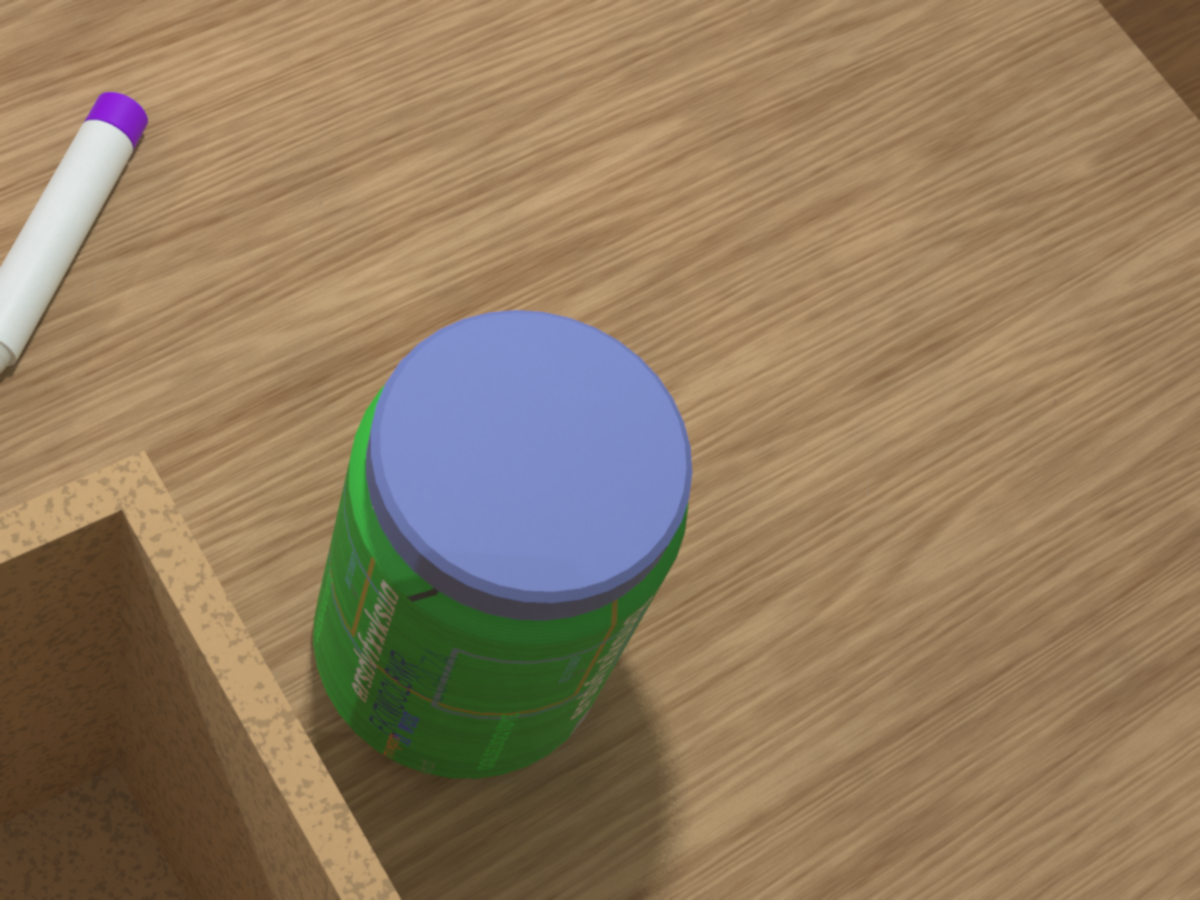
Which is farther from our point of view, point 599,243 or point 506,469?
point 599,243

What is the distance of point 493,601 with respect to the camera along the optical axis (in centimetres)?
51.0

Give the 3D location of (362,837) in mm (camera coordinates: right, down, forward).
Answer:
(-47, 76, 430)

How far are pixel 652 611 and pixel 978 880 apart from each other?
12.3 centimetres

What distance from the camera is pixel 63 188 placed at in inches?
25.92

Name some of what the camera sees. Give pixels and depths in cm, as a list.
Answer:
- jar (498,541): 51.1 cm

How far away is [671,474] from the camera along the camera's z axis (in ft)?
1.734

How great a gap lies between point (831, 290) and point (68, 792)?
29.3 cm

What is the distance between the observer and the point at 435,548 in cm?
50.7

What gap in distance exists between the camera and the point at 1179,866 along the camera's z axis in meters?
0.651

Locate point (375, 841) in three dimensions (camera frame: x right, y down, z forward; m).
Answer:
(-0.062, 0.108, 0.605)

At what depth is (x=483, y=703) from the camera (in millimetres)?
558

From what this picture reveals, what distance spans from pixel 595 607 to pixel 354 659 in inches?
3.39

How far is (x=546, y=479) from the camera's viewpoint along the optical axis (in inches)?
20.51

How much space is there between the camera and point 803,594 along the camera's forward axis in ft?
2.187

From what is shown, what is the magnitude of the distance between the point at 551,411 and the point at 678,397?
0.164m

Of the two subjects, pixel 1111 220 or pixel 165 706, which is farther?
pixel 1111 220

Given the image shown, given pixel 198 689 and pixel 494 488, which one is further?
pixel 494 488
